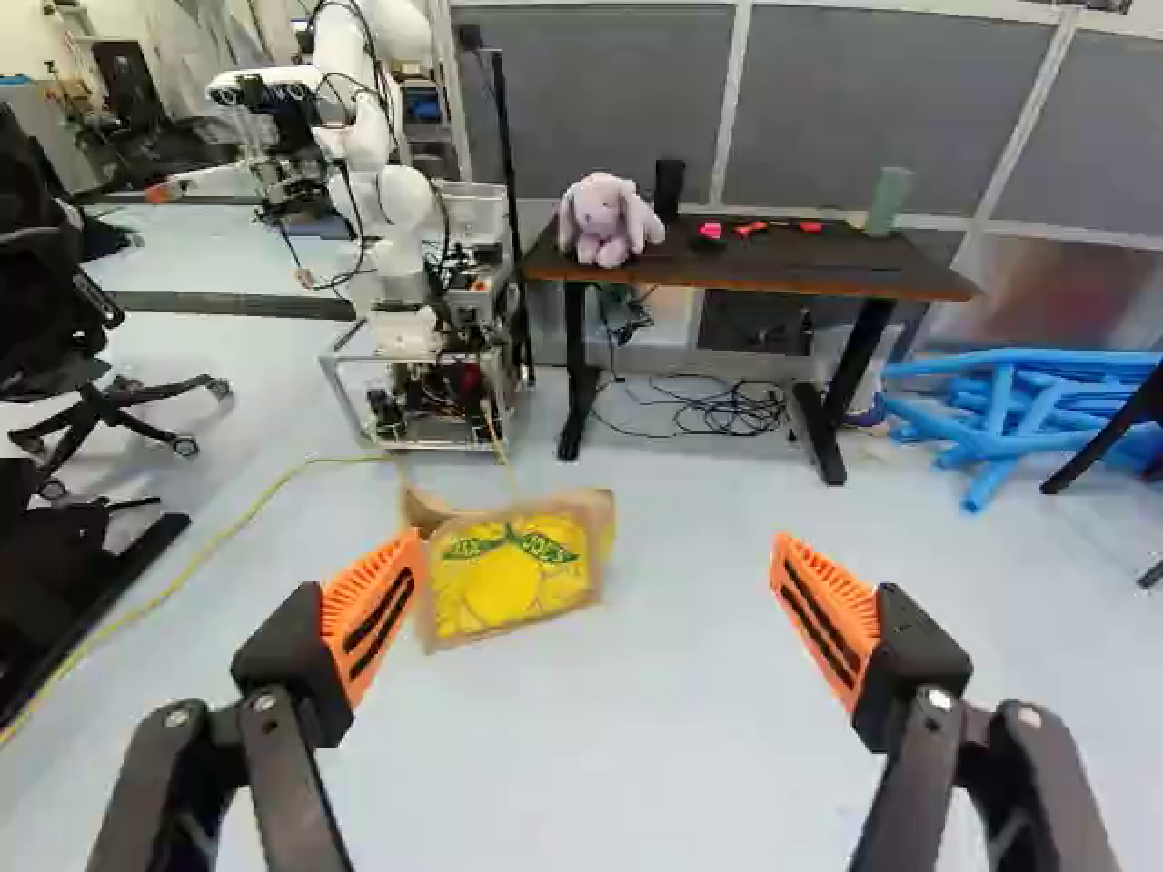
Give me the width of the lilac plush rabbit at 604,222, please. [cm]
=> 23.8 centimeters
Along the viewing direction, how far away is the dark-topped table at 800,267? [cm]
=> 107.9 centimeters
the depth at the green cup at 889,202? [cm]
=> 122.0 centimeters
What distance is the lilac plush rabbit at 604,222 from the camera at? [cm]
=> 100.2 centimeters
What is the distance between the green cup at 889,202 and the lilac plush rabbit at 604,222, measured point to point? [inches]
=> 33.8 inches
